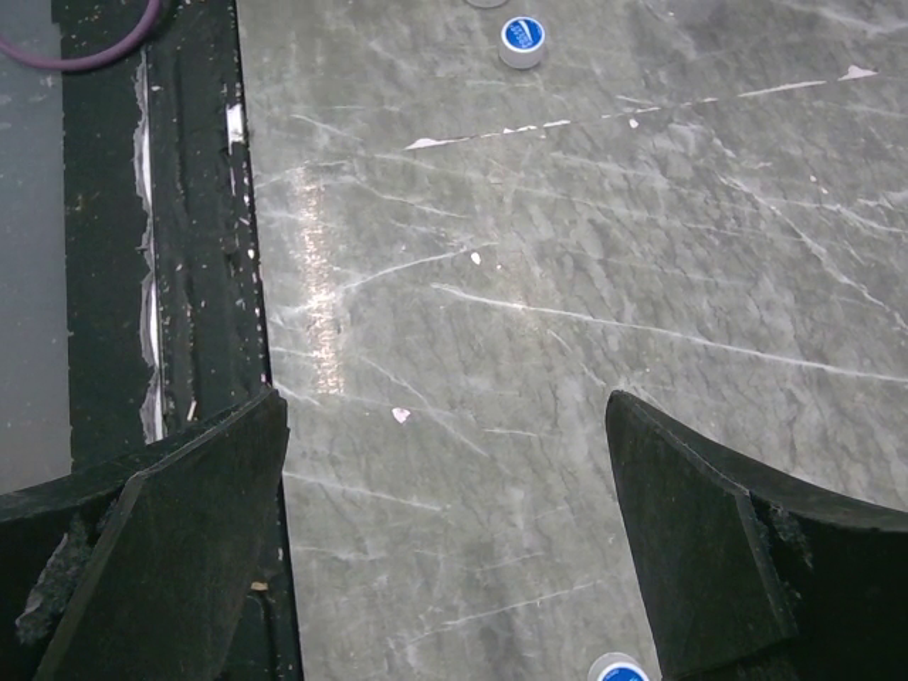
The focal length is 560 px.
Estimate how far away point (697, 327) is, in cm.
33.8
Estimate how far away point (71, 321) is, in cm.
33.6
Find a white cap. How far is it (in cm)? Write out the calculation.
Pixel: (521, 46)
Opposite edges: (500, 43), (544, 43)
Apparent span = 544 − 500 = 44 px
Actual span ≈ 2.9 cm
Distance = focal length × actual span ÷ apparent span = 560 × 2.9 ÷ 44 = 36.9 cm
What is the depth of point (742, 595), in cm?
7.5
